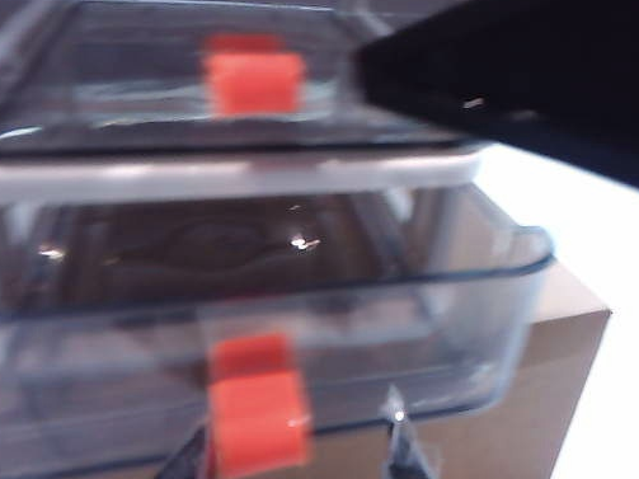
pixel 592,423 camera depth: 10 inches
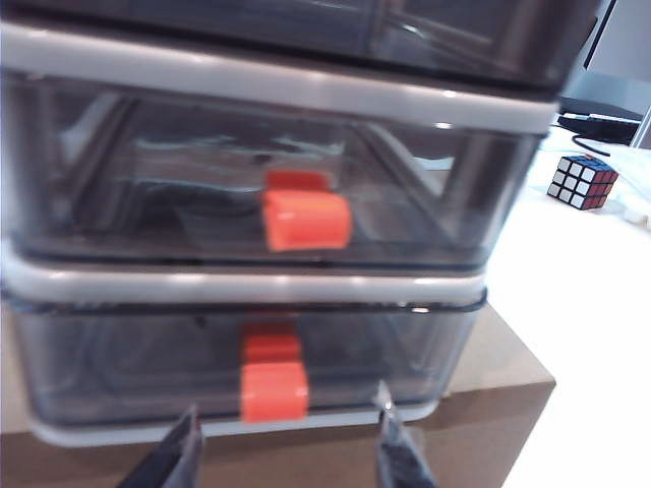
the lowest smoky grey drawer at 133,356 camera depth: 5 inches
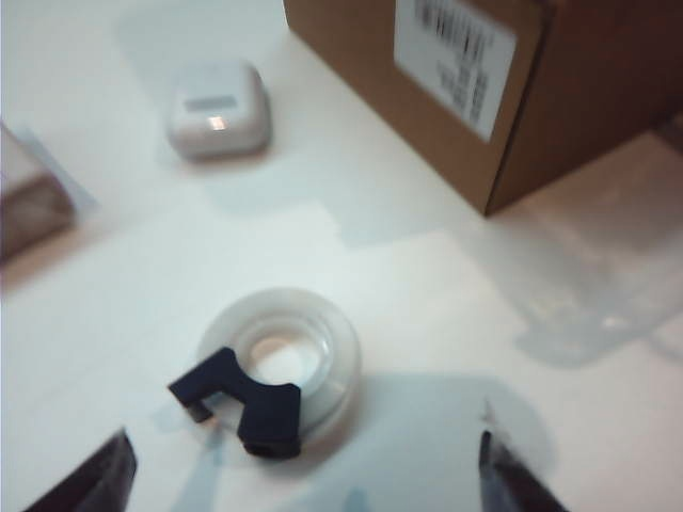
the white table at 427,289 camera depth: 7 inches
